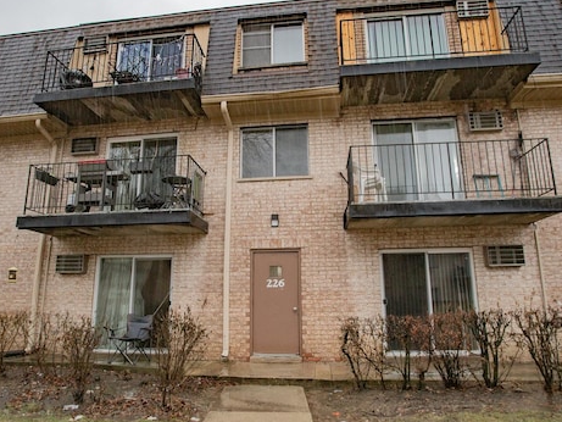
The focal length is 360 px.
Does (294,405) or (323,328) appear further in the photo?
(323,328)

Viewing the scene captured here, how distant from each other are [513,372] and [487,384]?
1176 millimetres

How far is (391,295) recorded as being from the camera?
7.43m

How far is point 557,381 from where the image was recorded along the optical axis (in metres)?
5.92

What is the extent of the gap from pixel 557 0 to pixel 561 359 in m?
7.87

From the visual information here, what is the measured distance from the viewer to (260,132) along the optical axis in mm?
8569

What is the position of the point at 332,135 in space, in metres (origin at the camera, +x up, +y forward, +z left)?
(1.69, 8.27, -1.15)

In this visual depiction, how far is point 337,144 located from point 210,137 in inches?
118

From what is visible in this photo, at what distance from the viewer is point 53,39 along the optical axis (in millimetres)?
9715

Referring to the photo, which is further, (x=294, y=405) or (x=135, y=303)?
(x=135, y=303)

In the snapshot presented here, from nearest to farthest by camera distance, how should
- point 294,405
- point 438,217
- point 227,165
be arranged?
point 294,405 → point 438,217 → point 227,165

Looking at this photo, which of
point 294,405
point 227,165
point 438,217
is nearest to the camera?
point 294,405

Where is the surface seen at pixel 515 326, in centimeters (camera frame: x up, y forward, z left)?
(-227, 715, -458)

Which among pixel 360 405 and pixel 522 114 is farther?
pixel 522 114

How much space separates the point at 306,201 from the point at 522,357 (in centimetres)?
517

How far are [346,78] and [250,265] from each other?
4.42m

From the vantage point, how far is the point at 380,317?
6728mm

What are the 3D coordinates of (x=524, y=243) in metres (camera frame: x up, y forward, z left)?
(-0.66, 7.44, -4.93)

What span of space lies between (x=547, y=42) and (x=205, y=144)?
785cm

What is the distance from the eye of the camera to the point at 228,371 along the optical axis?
21.2 ft

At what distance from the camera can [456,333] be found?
5.55 metres

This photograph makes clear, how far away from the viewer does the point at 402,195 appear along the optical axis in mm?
7882

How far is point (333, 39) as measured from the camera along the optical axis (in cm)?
857
